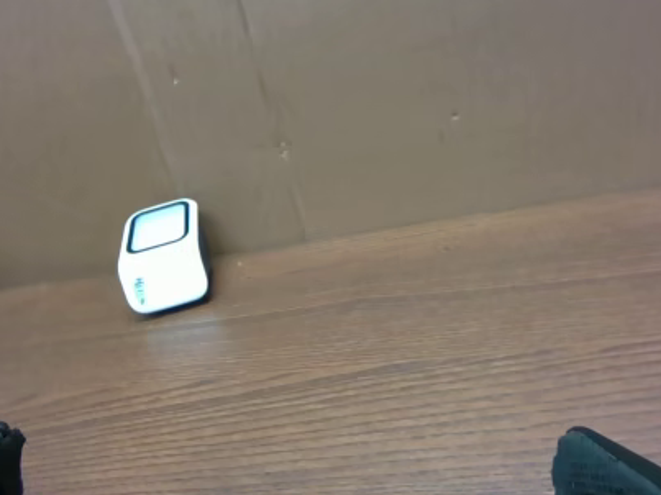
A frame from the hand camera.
### Estimate, in the real 3D scene, the distance from the spot at (586, 371) to the spot at (345, 312).
The segment joining the spot at (586, 371) and the spot at (345, 312) has a length of 20.6 cm.

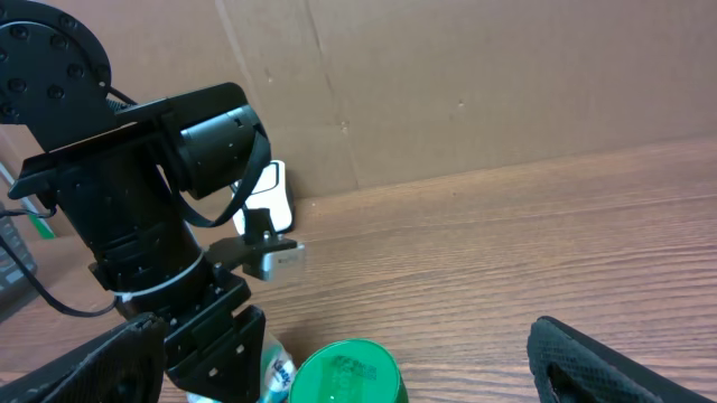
### Estimate, in the real 3D scene, the distance from the spot at (353, 170) to the spot at (108, 235).
The segment joining the spot at (353, 170) and the spot at (108, 235) has a length of 46.9 cm.

